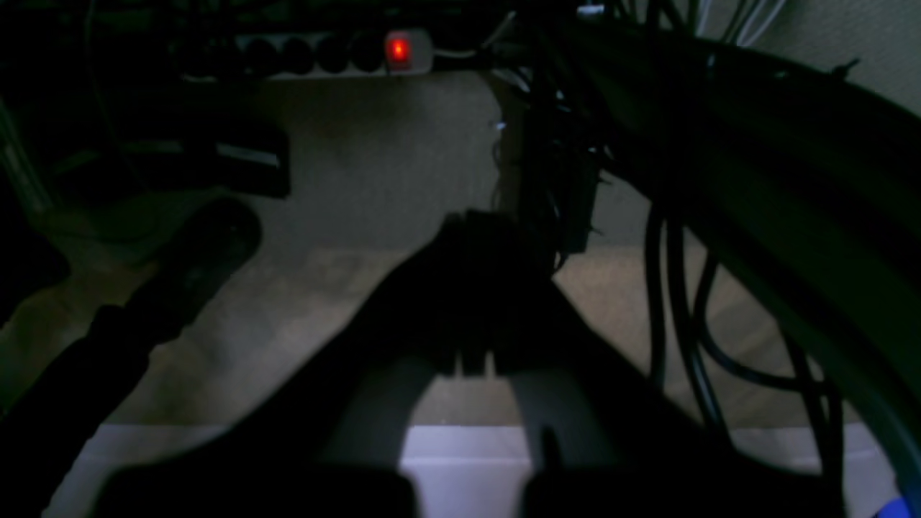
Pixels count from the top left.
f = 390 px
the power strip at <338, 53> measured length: 23.4 cm.
